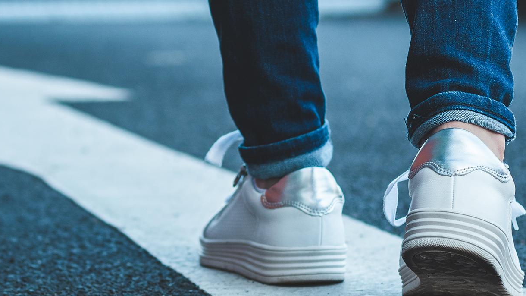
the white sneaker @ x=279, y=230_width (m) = 0.09
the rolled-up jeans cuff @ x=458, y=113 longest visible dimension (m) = 0.09
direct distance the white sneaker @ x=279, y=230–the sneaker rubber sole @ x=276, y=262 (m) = 0.03
